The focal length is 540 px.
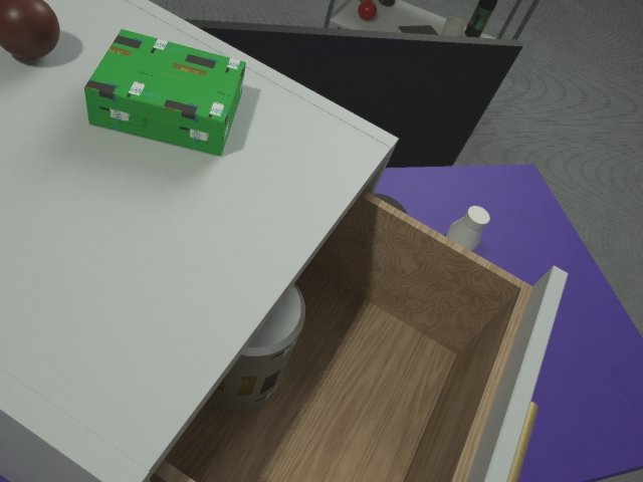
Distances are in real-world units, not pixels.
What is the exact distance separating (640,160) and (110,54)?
2536 mm

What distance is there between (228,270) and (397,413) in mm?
230

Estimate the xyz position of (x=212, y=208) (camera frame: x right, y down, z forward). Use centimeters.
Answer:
(-6.9, -2.1, 34.3)

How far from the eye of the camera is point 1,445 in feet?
1.14

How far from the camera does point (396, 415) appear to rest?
1.527 feet

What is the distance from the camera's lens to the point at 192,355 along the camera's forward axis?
28.3 centimetres

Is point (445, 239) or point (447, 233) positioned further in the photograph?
point (447, 233)

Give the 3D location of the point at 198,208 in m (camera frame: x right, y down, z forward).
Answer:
(-0.077, -0.020, 0.341)

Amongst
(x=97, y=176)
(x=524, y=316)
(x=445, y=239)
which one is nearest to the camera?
(x=97, y=176)

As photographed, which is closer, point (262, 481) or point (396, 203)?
point (262, 481)

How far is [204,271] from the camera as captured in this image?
0.32 meters

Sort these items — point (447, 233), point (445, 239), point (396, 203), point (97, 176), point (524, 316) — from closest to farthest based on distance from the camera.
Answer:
1. point (97, 176)
2. point (524, 316)
3. point (445, 239)
4. point (396, 203)
5. point (447, 233)

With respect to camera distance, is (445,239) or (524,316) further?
(445,239)

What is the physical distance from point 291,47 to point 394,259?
1.886 feet

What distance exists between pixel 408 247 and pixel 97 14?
311mm

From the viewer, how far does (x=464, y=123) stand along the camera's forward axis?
1.19 m

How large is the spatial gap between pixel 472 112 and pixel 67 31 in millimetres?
921

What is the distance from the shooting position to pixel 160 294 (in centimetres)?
29.9

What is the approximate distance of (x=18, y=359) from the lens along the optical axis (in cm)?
26.2

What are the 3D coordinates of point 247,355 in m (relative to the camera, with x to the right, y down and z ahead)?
(-0.048, 0.075, 0.353)

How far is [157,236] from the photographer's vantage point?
32.1 cm

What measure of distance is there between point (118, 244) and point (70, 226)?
0.03 meters

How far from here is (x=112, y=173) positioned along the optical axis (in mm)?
342
